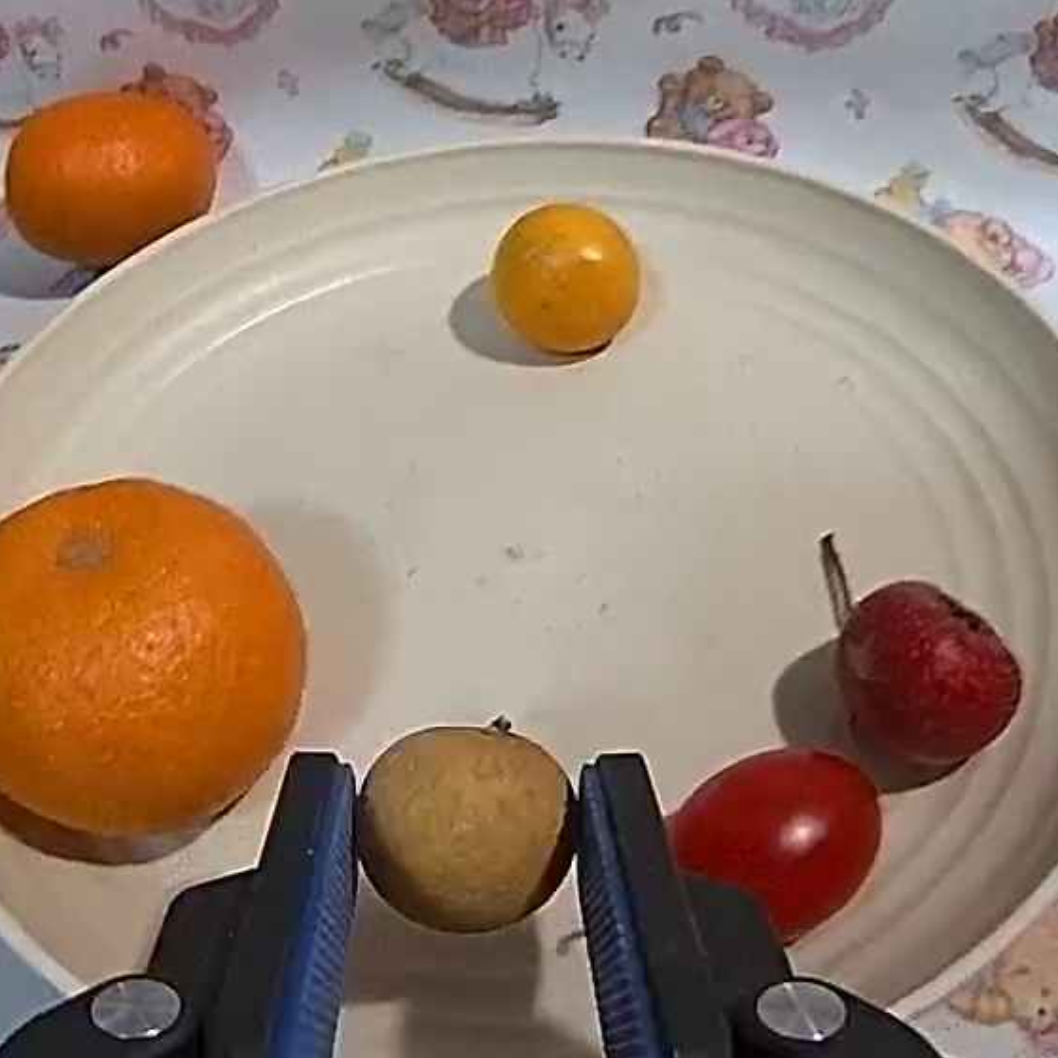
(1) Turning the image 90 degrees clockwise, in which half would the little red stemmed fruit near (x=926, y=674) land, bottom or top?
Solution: bottom
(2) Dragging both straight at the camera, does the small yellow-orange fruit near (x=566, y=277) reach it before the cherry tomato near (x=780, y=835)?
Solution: no
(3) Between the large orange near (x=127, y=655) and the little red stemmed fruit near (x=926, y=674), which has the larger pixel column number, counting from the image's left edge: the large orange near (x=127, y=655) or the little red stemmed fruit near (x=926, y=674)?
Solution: the little red stemmed fruit
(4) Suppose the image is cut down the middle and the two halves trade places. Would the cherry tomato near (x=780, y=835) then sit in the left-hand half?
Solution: yes
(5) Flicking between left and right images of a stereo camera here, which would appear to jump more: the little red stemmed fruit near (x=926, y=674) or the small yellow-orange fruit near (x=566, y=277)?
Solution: the little red stemmed fruit
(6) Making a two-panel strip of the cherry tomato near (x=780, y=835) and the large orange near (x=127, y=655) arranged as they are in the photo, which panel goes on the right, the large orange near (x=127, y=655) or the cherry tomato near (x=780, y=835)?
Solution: the cherry tomato
